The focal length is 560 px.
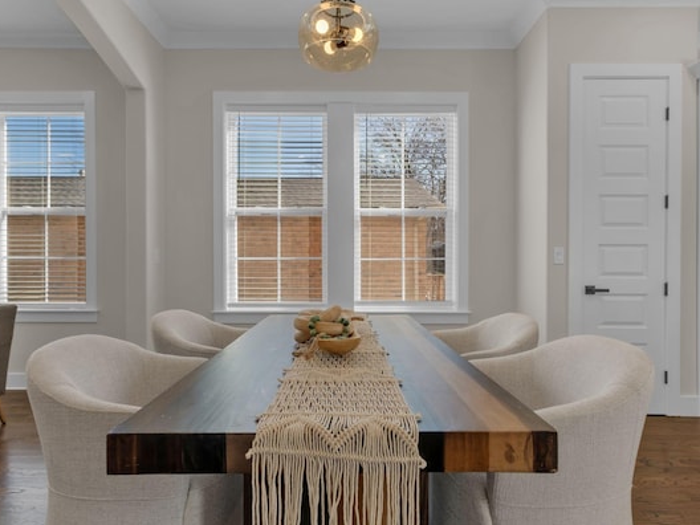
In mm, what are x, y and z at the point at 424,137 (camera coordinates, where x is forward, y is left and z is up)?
(4623, -616, 1032)

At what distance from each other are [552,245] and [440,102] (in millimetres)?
1488

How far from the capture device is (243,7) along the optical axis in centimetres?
404

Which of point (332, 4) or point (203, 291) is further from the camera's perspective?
point (203, 291)

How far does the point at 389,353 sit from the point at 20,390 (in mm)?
3875

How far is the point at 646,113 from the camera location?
395 centimetres

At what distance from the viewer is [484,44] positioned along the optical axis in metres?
4.52

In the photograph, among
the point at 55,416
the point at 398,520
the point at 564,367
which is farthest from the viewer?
the point at 564,367

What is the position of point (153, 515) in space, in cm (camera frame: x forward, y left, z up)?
(140, 50, -64)

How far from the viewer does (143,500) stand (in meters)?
1.41

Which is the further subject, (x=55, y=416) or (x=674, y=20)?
(x=674, y=20)

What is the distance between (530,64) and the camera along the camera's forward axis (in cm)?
421

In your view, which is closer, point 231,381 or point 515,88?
point 231,381

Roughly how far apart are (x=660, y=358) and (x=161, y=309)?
3723 mm

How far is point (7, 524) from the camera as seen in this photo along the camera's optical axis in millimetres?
2316

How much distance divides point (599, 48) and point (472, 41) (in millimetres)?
993

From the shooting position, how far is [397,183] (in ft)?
15.2

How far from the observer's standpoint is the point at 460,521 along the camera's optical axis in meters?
1.51

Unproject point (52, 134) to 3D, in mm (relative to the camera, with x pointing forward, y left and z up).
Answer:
(4618, 2477, 1065)

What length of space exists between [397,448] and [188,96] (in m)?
4.07

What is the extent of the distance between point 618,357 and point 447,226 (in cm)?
304

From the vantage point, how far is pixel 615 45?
3928 mm

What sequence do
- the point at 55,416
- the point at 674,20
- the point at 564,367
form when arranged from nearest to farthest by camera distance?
the point at 55,416 < the point at 564,367 < the point at 674,20
